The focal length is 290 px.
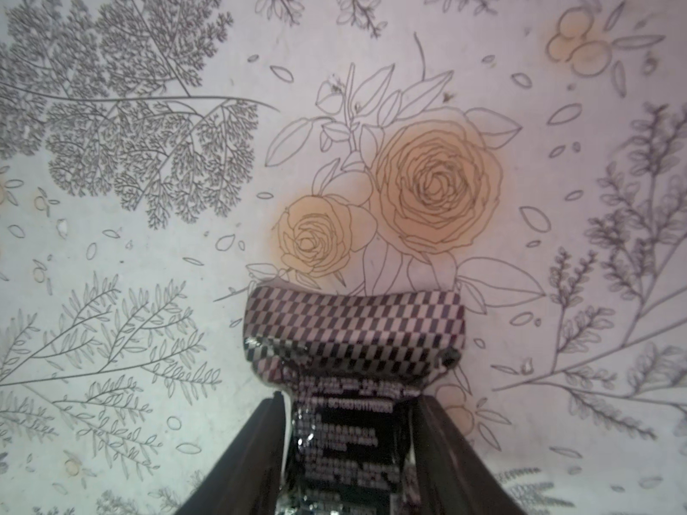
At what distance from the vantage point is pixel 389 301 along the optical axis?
95 mm

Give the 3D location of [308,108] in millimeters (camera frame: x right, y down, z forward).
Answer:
(-12, -46, 94)

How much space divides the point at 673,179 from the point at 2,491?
296 millimetres

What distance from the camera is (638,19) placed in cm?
7.5

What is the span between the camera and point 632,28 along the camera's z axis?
76mm

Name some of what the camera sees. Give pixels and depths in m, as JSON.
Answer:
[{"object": "black packet", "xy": [354, 329], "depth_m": 0.091}, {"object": "flowered table", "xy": [117, 267], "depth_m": 0.116}]

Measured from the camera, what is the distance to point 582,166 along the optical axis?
0.082 m

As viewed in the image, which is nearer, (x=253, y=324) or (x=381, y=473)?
(x=381, y=473)

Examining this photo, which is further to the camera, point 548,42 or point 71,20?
point 71,20

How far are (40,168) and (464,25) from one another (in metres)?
0.164

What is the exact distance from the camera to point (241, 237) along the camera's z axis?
10.4cm

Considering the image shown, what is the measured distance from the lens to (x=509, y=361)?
0.304ft

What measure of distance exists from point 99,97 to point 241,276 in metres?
0.083

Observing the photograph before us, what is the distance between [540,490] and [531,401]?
0.095 ft

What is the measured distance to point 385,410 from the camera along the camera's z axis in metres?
0.082

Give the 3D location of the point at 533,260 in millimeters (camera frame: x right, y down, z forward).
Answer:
(58, 1, 88)

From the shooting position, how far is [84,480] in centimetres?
13.4
